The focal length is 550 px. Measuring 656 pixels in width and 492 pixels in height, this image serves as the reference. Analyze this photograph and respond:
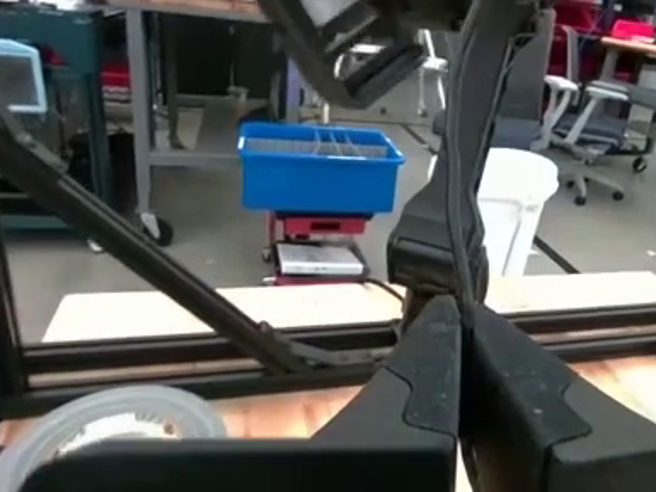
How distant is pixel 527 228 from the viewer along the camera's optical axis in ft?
5.71

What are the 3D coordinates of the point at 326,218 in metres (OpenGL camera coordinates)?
(0.001, 0.102, -2.052)

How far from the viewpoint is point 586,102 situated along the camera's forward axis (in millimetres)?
3218

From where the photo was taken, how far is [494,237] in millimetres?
1706

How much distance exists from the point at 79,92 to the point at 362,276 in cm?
123.2

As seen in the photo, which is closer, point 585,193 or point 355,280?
point 355,280

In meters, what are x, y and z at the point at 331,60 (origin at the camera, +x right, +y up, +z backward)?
(0.001, 0.048, -0.141)

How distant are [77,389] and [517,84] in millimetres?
2706

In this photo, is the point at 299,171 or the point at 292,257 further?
the point at 292,257

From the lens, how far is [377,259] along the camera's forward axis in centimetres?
223.1

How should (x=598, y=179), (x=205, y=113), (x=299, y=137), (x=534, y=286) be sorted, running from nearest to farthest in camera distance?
(x=534, y=286) < (x=299, y=137) < (x=205, y=113) < (x=598, y=179)

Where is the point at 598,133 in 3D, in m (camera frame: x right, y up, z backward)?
(1.721, 0.716, -3.271)

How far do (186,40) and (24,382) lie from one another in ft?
9.29

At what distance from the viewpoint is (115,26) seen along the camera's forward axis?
86.72 inches

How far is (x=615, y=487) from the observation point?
0.142 feet

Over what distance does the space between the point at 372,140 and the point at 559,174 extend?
1.89 meters

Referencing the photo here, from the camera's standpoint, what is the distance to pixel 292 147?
1968mm

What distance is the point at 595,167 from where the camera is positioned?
12.323 feet

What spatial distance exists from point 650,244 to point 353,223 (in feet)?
5.87

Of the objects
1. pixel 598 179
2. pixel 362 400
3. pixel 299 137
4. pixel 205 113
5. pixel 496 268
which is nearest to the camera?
pixel 362 400

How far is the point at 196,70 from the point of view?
3.09 m

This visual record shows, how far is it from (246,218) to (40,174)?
2.27 meters

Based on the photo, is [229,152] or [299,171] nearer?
[299,171]
